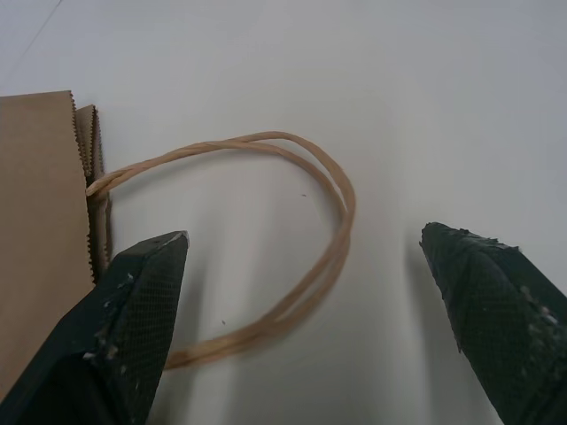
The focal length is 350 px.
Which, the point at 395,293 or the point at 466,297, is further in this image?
the point at 395,293

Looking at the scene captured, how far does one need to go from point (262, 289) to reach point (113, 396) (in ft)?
0.184

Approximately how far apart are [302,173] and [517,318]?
84 millimetres

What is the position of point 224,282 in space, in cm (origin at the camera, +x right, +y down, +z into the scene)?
(-1.9, 2.2, 11.4)

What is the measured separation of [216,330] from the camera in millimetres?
105

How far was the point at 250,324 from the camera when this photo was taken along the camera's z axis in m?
0.105

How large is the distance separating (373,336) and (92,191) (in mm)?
110

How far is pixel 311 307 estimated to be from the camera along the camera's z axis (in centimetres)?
10.5

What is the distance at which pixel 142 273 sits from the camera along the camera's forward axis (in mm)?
71

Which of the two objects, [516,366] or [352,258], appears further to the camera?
[352,258]

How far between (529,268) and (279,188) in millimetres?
83

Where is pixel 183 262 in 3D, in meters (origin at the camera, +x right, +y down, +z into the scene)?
(-0.026, 0.013, 0.095)

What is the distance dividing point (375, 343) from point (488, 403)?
0.030m

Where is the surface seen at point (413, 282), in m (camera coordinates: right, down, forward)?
(0.039, 0.020, 0.106)

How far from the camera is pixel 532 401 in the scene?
2.38 inches

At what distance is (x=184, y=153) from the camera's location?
13.9 centimetres

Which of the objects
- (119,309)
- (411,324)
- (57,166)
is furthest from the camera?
(57,166)

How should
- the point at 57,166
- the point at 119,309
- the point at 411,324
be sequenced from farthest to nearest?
the point at 57,166, the point at 411,324, the point at 119,309

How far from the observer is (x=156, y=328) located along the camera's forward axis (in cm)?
7.5

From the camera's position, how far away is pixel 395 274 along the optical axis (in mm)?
108

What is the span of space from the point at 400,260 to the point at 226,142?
79mm

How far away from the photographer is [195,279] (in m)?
0.117
